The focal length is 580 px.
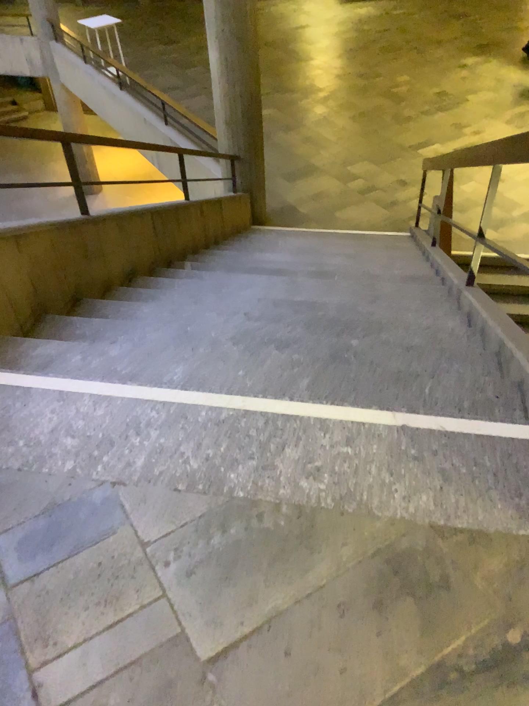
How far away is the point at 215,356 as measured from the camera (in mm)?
2236

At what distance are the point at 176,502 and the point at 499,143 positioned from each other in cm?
242

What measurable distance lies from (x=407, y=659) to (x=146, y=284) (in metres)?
2.70

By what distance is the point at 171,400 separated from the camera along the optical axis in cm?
173

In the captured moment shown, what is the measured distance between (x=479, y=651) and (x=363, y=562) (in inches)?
11.3

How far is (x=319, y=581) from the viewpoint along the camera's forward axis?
4.27 feet

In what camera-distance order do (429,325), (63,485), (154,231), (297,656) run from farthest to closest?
(154,231) → (429,325) → (63,485) → (297,656)

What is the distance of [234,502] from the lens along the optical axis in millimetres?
1466

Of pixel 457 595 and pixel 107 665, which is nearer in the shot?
pixel 107 665

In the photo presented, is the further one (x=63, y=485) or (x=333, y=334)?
(x=333, y=334)

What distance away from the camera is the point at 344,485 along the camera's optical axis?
1.49 metres

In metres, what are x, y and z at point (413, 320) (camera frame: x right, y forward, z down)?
(0.73, 2.82, -0.12)

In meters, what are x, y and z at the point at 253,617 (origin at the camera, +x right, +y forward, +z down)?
(-0.02, 1.25, 0.58)

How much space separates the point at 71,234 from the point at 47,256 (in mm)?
279

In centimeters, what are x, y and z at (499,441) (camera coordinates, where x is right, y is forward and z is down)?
(64, 158, 26)

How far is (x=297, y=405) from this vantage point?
1.73 metres

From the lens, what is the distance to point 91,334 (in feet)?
8.02

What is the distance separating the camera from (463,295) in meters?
3.11

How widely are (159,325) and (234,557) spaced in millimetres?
1453

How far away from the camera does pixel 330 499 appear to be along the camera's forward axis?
1459mm

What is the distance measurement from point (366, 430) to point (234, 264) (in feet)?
8.91

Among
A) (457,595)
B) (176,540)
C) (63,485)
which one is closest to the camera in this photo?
(457,595)

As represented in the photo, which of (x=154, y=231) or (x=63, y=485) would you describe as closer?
(x=63, y=485)
